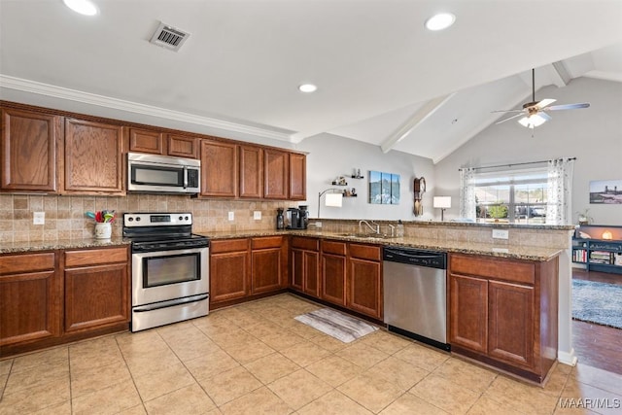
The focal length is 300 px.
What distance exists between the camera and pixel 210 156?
3783 millimetres

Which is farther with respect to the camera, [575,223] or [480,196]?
[480,196]

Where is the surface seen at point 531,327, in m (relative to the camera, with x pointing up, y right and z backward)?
(-0.82, 1.52, -2.07)

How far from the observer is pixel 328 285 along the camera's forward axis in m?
3.60

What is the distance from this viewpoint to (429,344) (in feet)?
8.77

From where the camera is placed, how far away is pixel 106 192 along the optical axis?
3076mm

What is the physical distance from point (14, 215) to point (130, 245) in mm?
1077

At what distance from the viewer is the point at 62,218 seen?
307 centimetres

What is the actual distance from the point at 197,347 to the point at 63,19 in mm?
2594

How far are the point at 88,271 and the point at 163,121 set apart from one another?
193cm

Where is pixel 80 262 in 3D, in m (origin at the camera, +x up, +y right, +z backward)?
(-0.49, -2.06, -2.69)

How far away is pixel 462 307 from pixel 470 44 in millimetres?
1995

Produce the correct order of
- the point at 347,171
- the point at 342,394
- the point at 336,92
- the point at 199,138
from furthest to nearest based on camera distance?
the point at 347,171, the point at 199,138, the point at 336,92, the point at 342,394

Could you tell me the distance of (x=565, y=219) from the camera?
6.54m

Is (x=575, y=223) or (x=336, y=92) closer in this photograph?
(x=336, y=92)

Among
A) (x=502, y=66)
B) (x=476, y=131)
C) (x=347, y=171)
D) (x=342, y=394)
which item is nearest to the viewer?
(x=342, y=394)

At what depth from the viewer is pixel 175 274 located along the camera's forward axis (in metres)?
3.22

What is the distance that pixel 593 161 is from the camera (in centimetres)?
623

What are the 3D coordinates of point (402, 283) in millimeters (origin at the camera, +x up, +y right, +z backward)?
(-706, 855, -2803)

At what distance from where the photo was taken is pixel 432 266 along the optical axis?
8.43 feet

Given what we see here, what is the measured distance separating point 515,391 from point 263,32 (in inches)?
116

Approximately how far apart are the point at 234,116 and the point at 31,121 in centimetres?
199

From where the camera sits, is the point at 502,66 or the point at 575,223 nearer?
the point at 502,66
